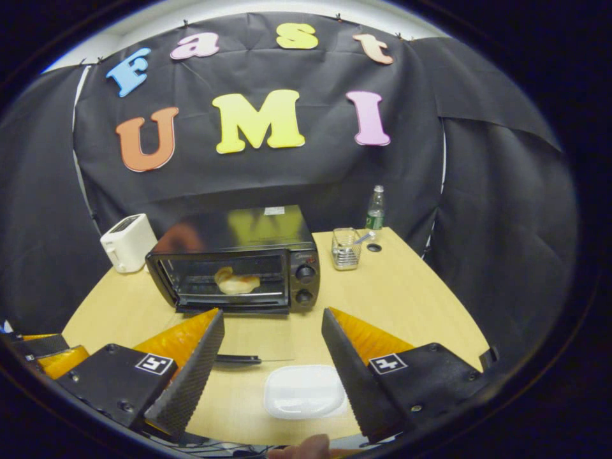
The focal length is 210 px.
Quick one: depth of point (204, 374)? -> 7.1 centimeters.
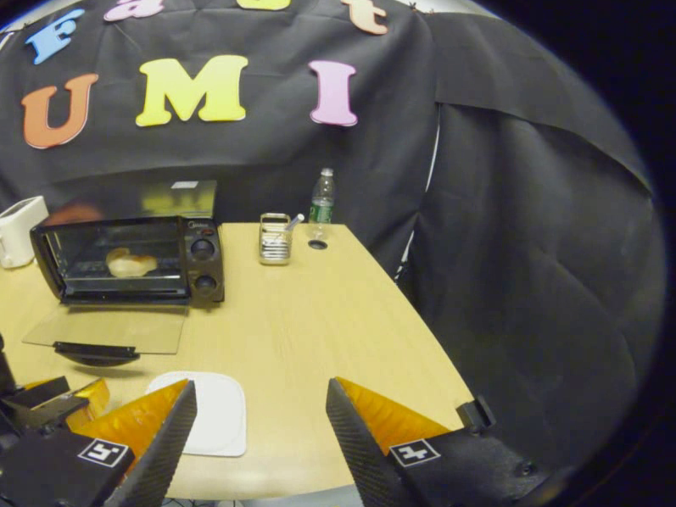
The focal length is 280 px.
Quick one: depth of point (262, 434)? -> 25.8 centimeters.
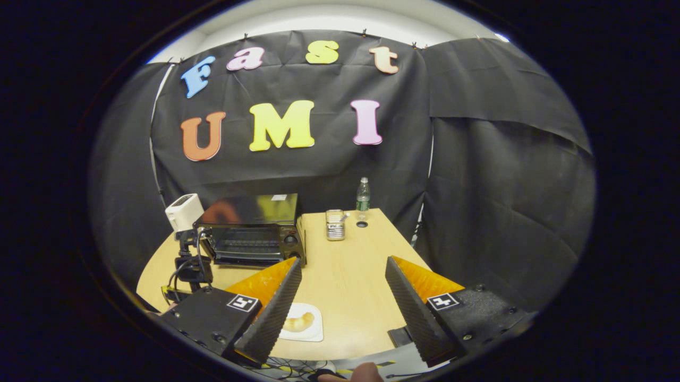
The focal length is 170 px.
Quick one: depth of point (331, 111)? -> 86.7 centimeters.
